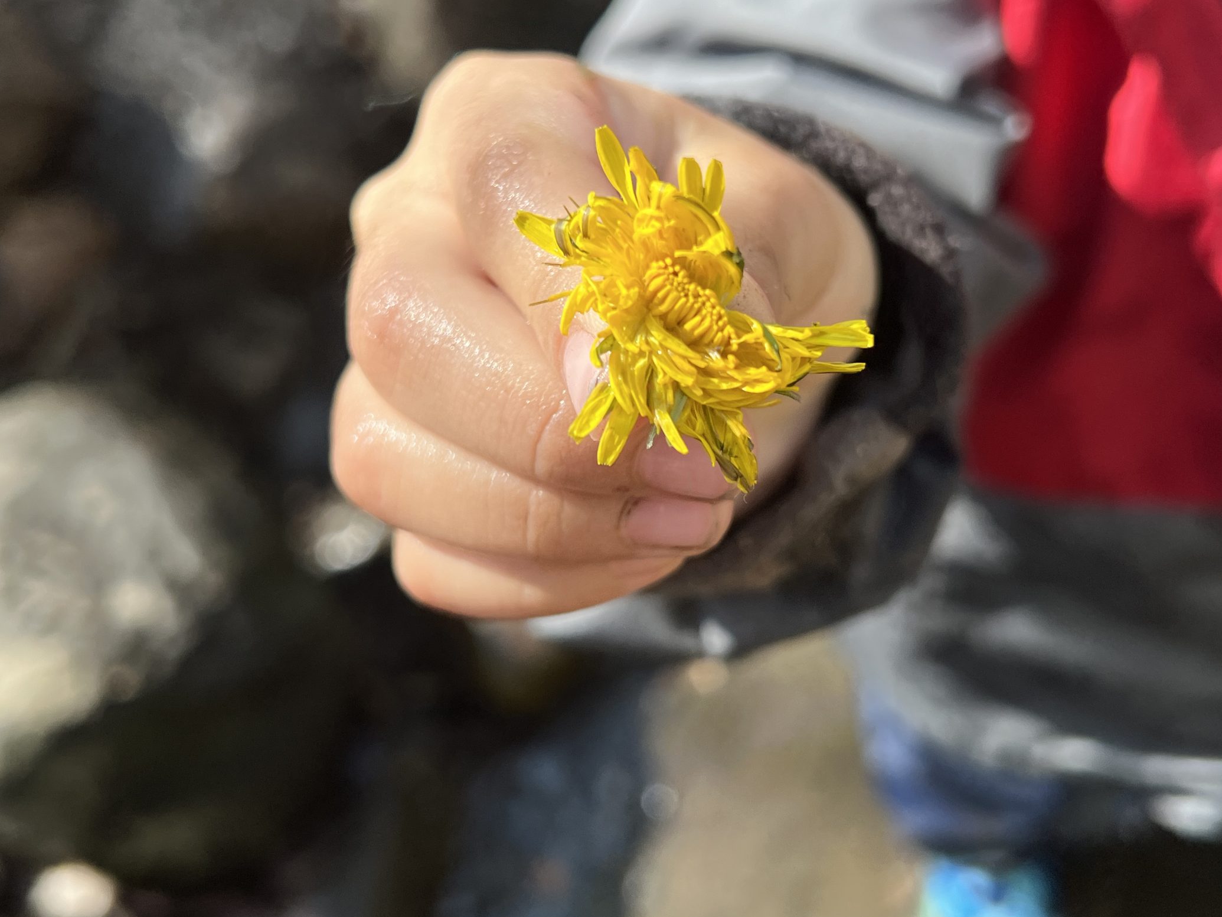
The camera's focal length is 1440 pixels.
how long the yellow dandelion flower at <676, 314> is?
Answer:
0.040 m.
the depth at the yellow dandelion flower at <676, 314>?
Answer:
0.151 m.
